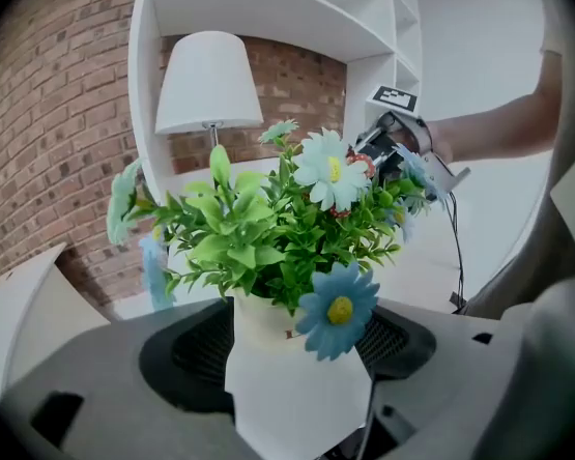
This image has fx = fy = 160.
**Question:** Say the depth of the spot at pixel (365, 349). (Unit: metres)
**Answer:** 0.069

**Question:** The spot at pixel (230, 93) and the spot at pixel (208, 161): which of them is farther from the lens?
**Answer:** spot at pixel (208, 161)

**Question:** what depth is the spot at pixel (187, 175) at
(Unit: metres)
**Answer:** 0.428

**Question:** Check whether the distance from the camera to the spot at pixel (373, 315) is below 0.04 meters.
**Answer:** no

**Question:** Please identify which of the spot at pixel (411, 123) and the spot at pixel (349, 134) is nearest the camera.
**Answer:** spot at pixel (411, 123)

